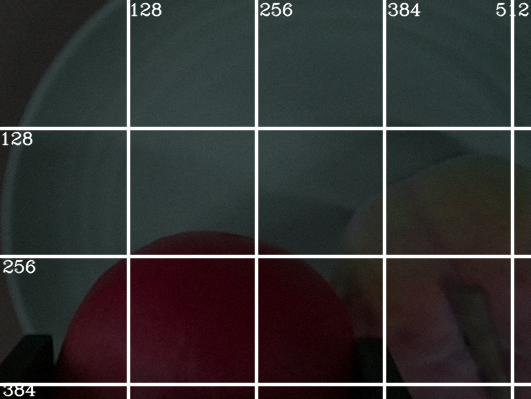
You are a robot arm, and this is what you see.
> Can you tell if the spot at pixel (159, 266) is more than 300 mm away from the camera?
no
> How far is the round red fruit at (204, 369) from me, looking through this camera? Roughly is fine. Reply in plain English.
The camera sees the round red fruit at (204, 369) at a depth of 128 mm.
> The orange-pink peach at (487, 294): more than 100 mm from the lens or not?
yes
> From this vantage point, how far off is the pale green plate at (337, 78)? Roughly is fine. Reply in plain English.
The pale green plate at (337, 78) has a depth from the camera of 198 mm.
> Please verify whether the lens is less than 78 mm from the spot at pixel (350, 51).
no
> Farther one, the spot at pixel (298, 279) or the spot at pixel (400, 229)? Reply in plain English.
As for the spot at pixel (298, 279) and the spot at pixel (400, 229), the farther away is the spot at pixel (400, 229).
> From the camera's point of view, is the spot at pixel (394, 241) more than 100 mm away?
yes
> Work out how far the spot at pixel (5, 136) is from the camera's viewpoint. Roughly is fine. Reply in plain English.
From the viewpoint of this photo, the spot at pixel (5, 136) is 218 mm away.
